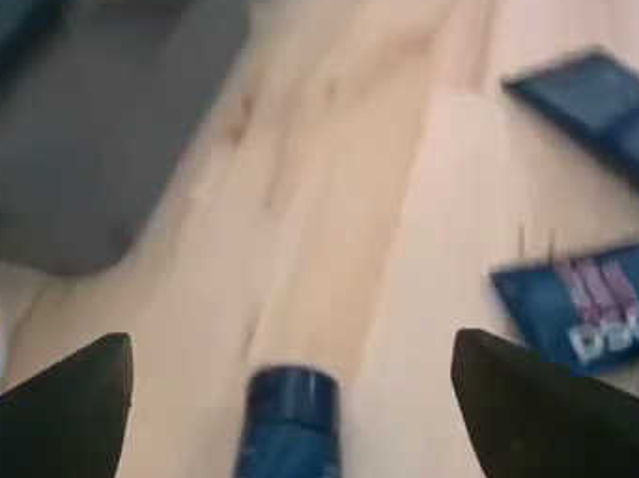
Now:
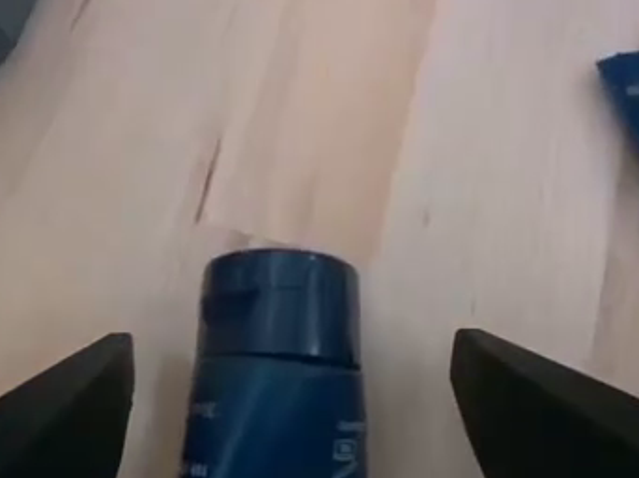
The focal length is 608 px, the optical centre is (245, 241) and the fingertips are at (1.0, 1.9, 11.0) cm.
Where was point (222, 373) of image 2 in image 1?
[258, 431]
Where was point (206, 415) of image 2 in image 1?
[249, 453]
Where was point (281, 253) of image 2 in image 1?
[295, 370]
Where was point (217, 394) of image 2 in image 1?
[256, 442]
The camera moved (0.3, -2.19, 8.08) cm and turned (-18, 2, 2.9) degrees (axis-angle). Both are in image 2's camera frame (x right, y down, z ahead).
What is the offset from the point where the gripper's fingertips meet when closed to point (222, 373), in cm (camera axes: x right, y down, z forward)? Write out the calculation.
Same point in image 1: (258, 431)
Lens distortion: small
Without the rotation = (258, 431) rotated by (18, -2, -2.9) degrees = (241, 234)
Parallax in y = 234 - 373 = -139 px
Pixels from centre = 234 - 241 = -7 px
Depth = (focal length · move down - pixels from centre · move ahead) / parallax = (608 · (-2.19) - (-7) · 8.08) / (-139) = (-1331.52 - (-56.56)) / (-139) = -1274.96 / (-139) = 9.2 cm
Right of the camera = (x - centre x) · depth / focal length = (222 - 245) · 9.2 / 608 = -0.3 cm
Down from the camera = (y - centre y) · depth / focal length = (373 - 241) · 9.2 / 608 = 2.0 cm
Offset = (right, down, depth) - fingertips = (-0.3, 2.0, 9.2) - (1.0, 1.9, 11.0) = (-1.3, 0.1, -1.8) cm
Between the fingers? yes
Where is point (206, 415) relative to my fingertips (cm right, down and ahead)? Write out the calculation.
Same point in image 1: (249, 453)
Lens distortion: small
Without the rotation = (249, 453) rotated by (18, -2, -2.9) degrees = (233, 254)
Parallax in y = 254 - 415 = -161 px
Pixels from centre = 254 - 241 = 13 px
Depth = (focal length · move down - pixels from centre · move ahead) / parallax = (608 · (-2.19) - 13 · 8.08) / (-161) = (-1331.52 - 105.04) / (-161) = -1436.56 / (-161) = 8.9 cm
Right of the camera = (x - centre x) · depth / focal length = (206 - 245) · 8.9 / 608 = -0.6 cm
Down from the camera = (y - centre y) · depth / focal length = (415 - 241) · 8.9 / 608 = 2.5 cm
Offset = (right, down, depth) - fingertips = (-0.6, 2.5, 8.9) - (1.0, 1.9, 11.0) = (-1.6, 0.6, -2.1) cm
Between the fingers? yes
